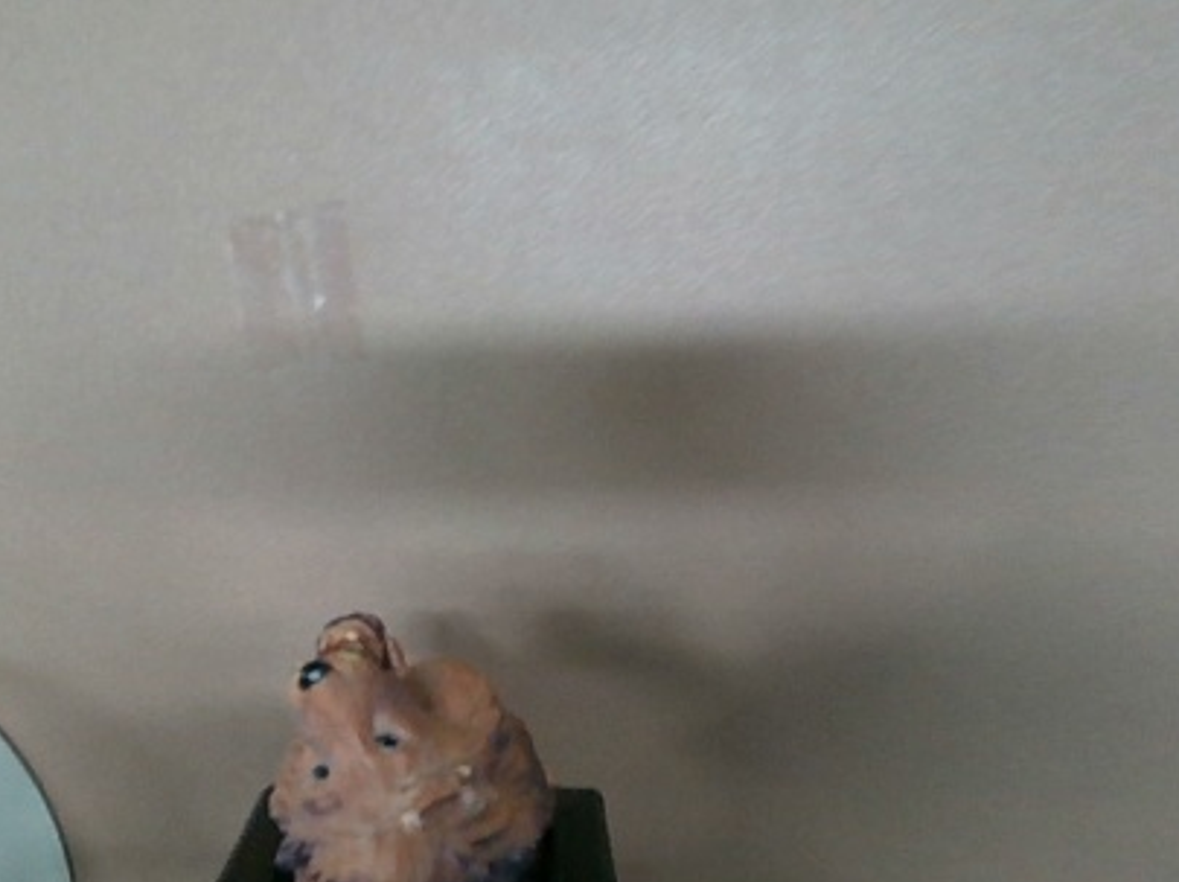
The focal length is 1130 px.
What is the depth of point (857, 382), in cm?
19.6
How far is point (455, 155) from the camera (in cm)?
19.9
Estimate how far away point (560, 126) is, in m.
0.20
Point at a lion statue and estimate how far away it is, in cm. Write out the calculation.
Pixel: (411, 799)
Opposite edges: (278, 864), (537, 864)
Size in the image = 537 - 278 = 259 px
Actual size ≈ 3.1 cm
Depth = focal length · actual size / size in the image = 1130 · 3.1 / 259 = 13.5 cm
